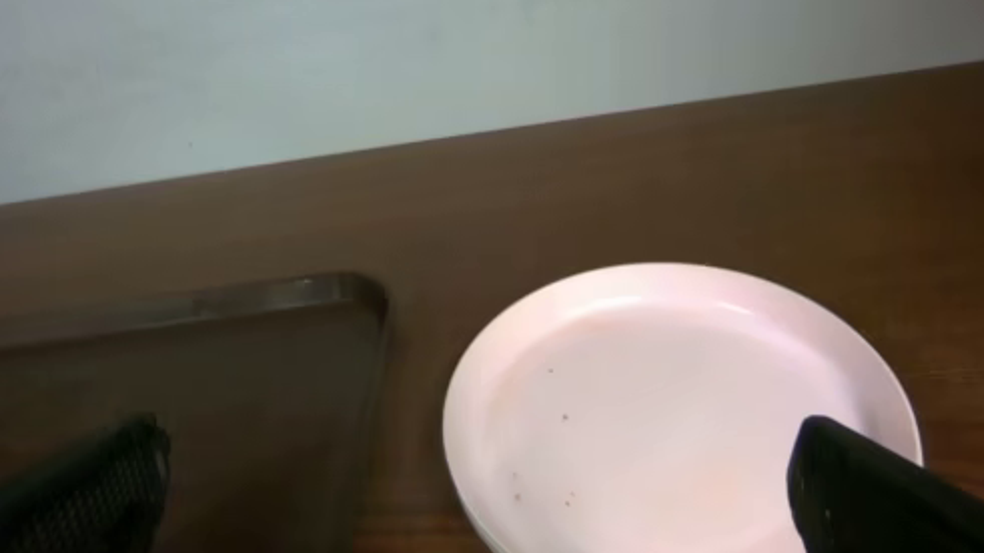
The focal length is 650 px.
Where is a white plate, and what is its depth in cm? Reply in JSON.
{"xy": [638, 383], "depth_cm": 31.6}
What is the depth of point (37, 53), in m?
0.575
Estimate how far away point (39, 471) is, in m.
0.072
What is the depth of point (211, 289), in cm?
44.0
